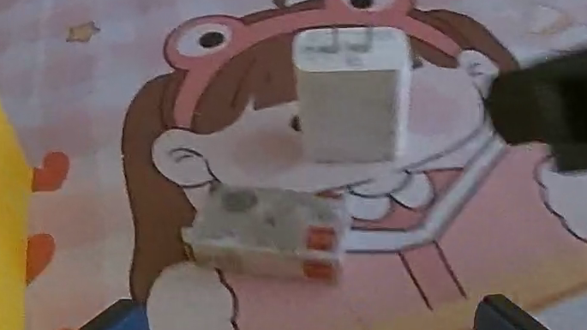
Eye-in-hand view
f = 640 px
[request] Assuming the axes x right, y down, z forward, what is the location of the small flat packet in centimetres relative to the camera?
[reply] (-1.8, 2.9, 22.8)
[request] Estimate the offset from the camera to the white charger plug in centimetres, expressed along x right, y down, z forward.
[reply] (1.4, -2.1, 24.3)
